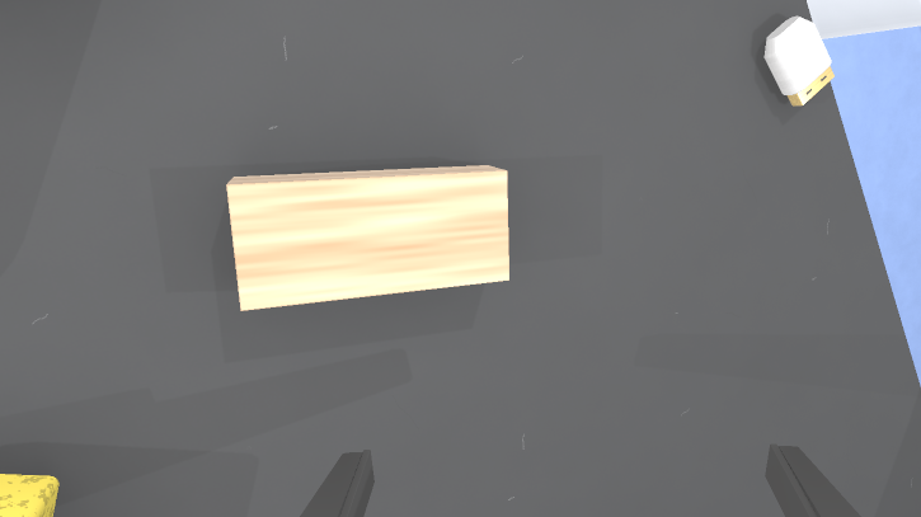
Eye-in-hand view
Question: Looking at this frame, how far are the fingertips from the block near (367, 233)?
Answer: 87 mm

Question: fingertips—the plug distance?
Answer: 179 mm

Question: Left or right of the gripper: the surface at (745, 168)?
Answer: Right

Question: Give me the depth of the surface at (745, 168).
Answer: 257 mm

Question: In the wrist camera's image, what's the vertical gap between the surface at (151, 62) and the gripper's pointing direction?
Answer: Up 96 mm

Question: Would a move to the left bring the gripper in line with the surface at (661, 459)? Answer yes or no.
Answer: No

